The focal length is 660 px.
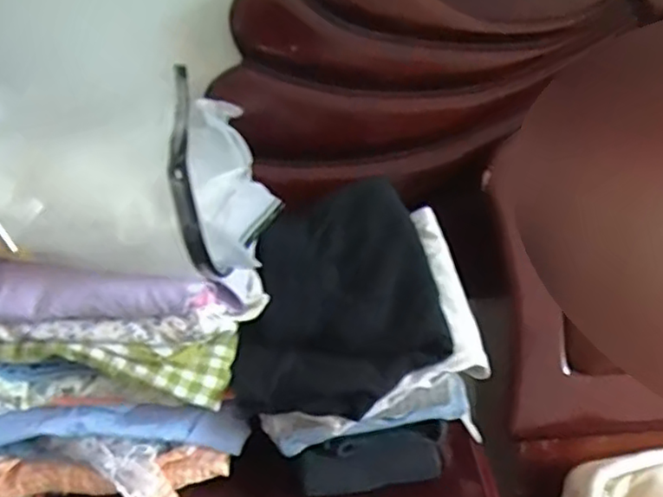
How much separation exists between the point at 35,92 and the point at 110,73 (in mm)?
126

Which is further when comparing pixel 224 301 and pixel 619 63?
pixel 619 63

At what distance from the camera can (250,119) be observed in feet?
3.45

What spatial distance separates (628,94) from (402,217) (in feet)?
1.24

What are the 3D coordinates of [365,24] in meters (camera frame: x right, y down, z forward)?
(0.042, -0.276, 0.811)

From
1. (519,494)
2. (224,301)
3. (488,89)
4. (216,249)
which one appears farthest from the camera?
(488,89)

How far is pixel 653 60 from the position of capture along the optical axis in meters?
0.76

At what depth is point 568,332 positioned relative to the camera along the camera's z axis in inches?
27.07

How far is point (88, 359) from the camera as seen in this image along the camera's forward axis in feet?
1.55

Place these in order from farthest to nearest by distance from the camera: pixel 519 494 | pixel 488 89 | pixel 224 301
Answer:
1. pixel 488 89
2. pixel 519 494
3. pixel 224 301

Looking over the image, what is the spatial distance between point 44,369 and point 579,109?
2.147 ft

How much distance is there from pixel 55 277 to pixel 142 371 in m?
0.09

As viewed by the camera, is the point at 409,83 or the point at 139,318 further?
the point at 409,83

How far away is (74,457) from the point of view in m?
0.53

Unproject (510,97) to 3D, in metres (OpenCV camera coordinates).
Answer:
(0.224, -0.190, 0.827)

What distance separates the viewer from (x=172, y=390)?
0.48 metres

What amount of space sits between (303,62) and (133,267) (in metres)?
0.51

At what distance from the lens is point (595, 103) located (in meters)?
0.80

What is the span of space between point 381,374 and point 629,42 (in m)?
0.53

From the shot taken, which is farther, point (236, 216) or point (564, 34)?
point (564, 34)

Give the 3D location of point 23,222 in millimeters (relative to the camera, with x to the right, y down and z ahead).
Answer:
(-192, -16, 412)

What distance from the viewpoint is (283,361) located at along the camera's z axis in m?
0.51

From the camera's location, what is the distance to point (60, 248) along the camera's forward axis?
41.5 centimetres
